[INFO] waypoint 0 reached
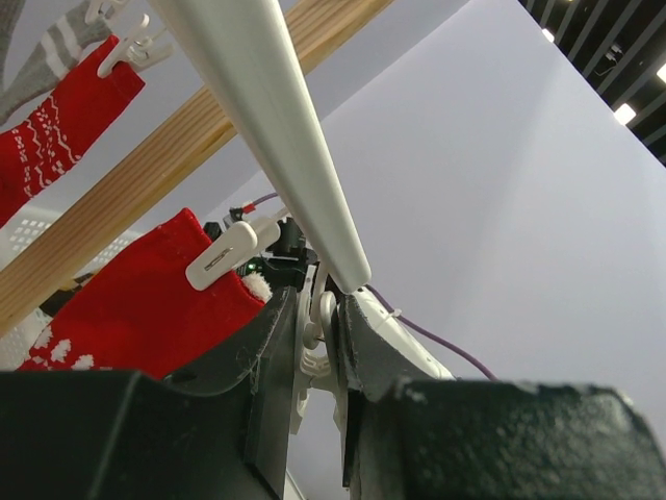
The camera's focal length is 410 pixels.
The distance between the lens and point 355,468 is 2.9 centimeters.
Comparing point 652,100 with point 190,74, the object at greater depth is point 652,100.
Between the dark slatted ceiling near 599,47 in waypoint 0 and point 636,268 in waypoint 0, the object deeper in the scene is the dark slatted ceiling near 599,47 in waypoint 0.
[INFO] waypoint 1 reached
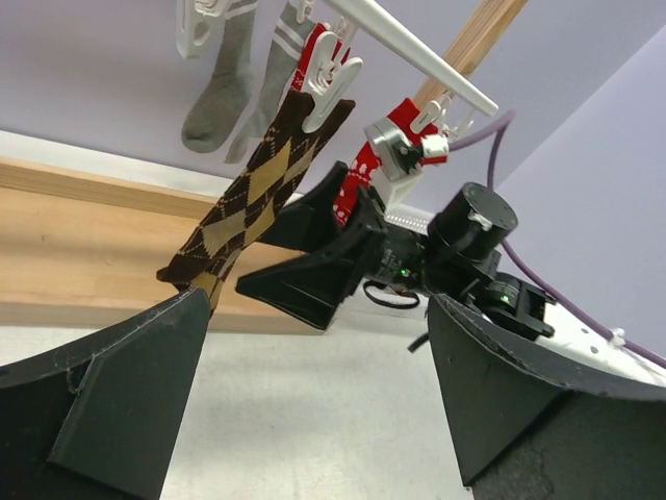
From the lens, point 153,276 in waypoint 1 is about 62.5 centimeters away.
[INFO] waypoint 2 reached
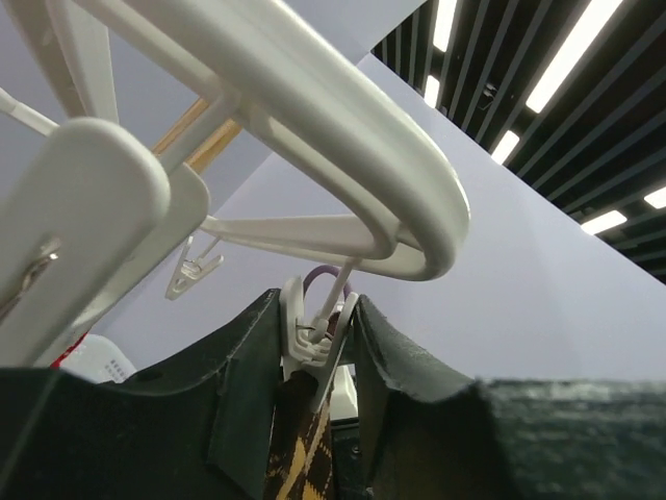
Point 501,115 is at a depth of 282.6 centimeters.
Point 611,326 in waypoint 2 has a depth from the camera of 80.6 centimeters.
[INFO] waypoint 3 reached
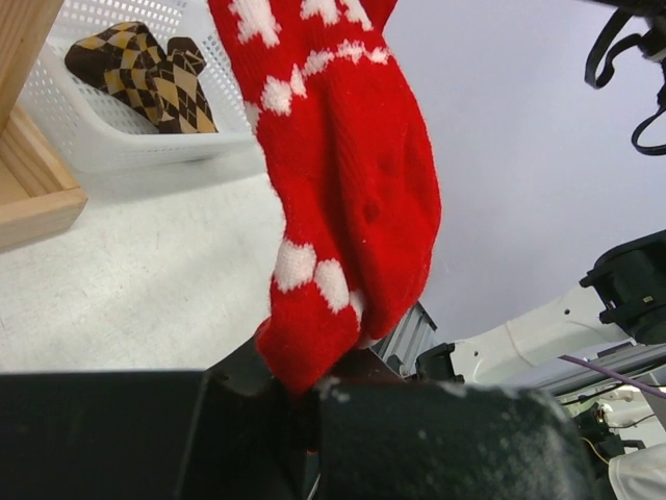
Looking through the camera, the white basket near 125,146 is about 37.0 centimeters away.
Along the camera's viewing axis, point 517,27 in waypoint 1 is 72.0 centimeters out.
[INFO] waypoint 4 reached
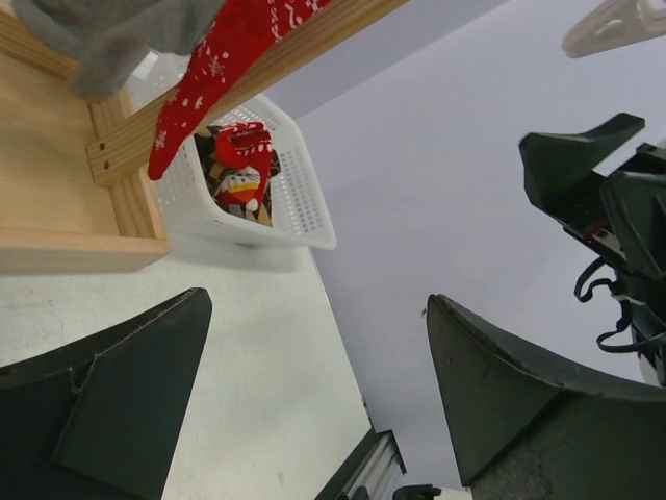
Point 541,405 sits 6.8 centimeters from the camera.
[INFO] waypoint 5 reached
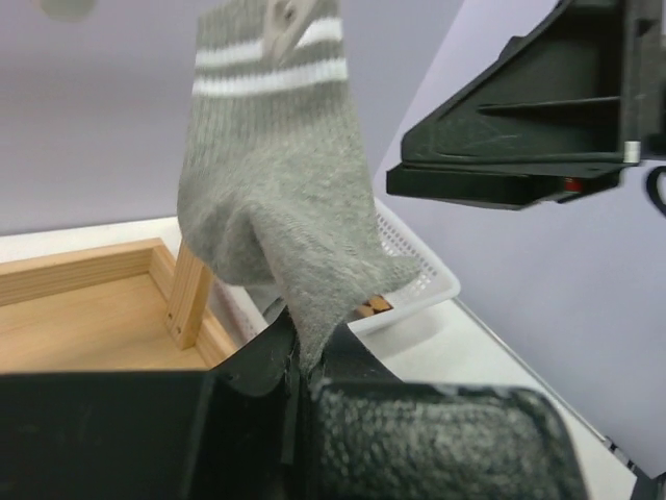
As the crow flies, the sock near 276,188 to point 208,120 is 3.6 centimeters.
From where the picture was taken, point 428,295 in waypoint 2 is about 87.2 centimeters away.
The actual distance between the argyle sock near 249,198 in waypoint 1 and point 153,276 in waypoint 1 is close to 42.4 centimeters.
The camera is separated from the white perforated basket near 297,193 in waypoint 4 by 75.5 centimeters.
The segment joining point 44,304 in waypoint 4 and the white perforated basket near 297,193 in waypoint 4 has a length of 47.8 centimeters.
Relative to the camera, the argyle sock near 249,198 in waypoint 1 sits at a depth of 26.8 centimeters.
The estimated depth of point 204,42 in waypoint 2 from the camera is 7.2 centimeters.
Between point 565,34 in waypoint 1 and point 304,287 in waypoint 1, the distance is 76.4 centimeters.
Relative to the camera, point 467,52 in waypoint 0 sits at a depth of 84.5 centimeters.
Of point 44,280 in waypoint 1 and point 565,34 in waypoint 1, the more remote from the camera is point 565,34 in waypoint 1.
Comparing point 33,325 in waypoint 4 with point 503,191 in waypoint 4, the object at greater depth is point 503,191 in waypoint 4.
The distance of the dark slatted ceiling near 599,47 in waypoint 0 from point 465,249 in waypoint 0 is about 239.7 centimeters.
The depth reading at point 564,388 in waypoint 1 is 6.5 centimeters.
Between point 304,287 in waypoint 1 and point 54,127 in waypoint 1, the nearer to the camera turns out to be point 304,287 in waypoint 1.
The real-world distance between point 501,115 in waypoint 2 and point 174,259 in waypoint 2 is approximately 260.8 centimeters.
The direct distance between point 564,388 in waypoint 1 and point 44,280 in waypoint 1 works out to 63.9 centimeters.
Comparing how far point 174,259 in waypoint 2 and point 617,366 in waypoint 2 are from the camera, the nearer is point 617,366 in waypoint 2.
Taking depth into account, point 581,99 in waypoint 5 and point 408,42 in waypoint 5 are 63.8 centimeters apart.
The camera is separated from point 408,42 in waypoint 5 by 70.9 centimeters.
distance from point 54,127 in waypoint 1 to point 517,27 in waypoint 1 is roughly 81.8 centimeters
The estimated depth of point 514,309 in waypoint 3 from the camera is 81.9 centimeters.
